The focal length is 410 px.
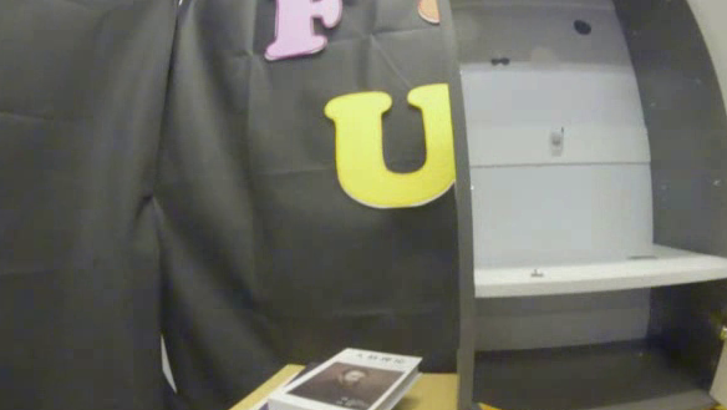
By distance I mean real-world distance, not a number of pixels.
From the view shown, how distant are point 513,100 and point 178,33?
3.403 feet

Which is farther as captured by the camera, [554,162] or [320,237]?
[320,237]

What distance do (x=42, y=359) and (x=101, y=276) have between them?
0.287 meters

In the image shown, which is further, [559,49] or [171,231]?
[171,231]

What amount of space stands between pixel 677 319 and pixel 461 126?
20.38 inches

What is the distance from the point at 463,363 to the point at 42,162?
0.951m

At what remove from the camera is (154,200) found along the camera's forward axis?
1026 millimetres

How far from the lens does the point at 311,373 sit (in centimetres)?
64.7

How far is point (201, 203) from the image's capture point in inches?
39.76

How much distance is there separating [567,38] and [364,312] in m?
0.833

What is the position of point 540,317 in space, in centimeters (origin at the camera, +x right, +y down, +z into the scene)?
(31.7, 22.3, 63.1)

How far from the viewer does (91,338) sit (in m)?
0.737

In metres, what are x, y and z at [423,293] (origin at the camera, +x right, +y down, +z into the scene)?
(0.138, 0.229, 0.879)

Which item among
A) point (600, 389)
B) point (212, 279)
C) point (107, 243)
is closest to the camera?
point (600, 389)

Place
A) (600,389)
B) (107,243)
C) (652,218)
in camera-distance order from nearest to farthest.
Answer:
(600,389), (652,218), (107,243)

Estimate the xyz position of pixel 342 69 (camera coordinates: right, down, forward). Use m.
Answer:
(-0.054, -0.406, 0.991)

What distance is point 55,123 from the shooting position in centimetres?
72.0

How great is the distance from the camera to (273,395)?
0.552 m

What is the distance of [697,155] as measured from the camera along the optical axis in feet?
1.434

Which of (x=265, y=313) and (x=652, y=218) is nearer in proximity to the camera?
(x=652, y=218)

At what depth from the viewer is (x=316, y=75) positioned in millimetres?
1005

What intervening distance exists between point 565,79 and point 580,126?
112mm

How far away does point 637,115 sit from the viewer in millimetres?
628
